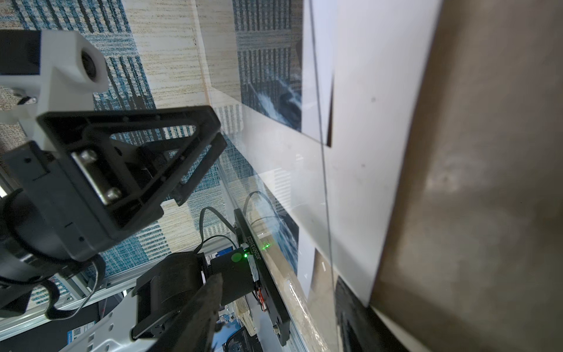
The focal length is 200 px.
* **the point at 294,279 camera depth:** 0.159 metres
* **depth diff the point at 74,325 - the point at 279,235:** 0.438 metres
* **the point at 83,53 depth from viewpoint:** 0.147 metres
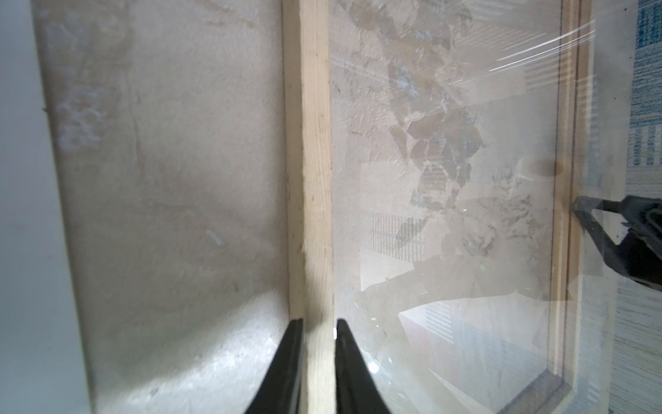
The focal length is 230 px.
* **the point at 368,12 camera depth:** 0.132 metres
* **depth diff the point at 473,43 - the point at 133,372:** 0.098 metres
* **the point at 137,44 depth from viewpoint:** 0.080 metres
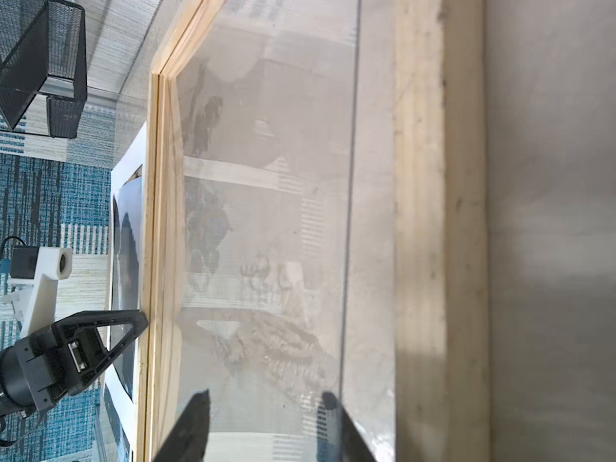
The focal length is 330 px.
* **the point at 556,5 camera depth:** 0.086 metres
* **the point at 108,415 depth from viewpoint:** 0.553 metres
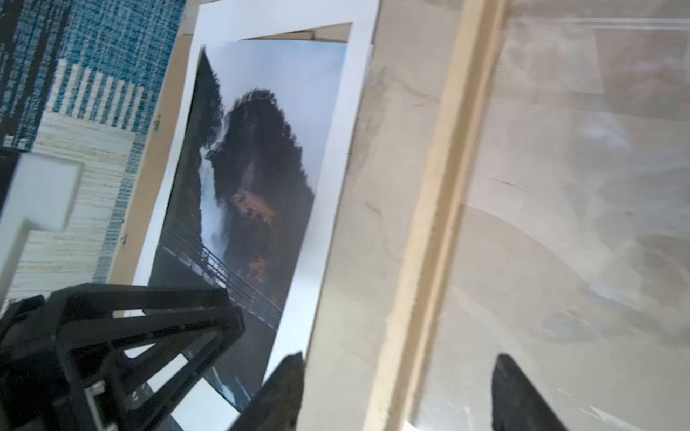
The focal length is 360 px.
* **the point at 533,278 camera depth:** 0.174 metres
* **the point at 40,347 depth from viewpoint:** 0.179 metres
